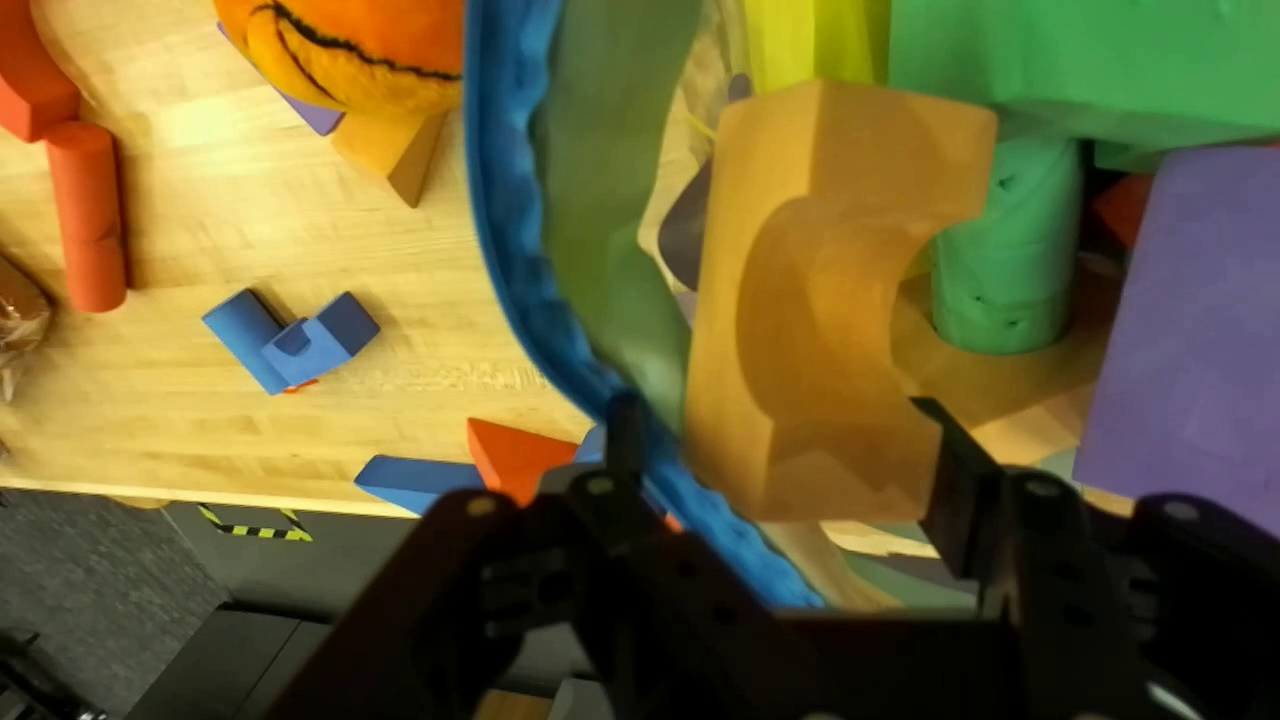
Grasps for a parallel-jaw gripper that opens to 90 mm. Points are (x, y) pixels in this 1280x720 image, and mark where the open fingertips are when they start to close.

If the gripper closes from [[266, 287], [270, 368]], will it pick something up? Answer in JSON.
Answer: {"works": true}

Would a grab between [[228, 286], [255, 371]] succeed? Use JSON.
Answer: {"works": false, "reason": "slips"}

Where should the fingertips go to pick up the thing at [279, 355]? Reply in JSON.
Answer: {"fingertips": [[276, 296], [339, 383]]}

